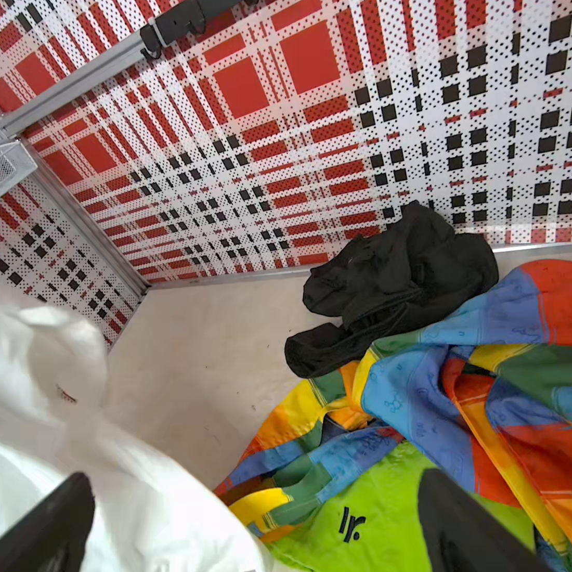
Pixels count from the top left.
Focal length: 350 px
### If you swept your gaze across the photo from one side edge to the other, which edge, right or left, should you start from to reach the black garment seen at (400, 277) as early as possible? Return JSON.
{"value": "right"}

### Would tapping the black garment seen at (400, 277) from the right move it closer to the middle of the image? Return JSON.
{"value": "yes"}

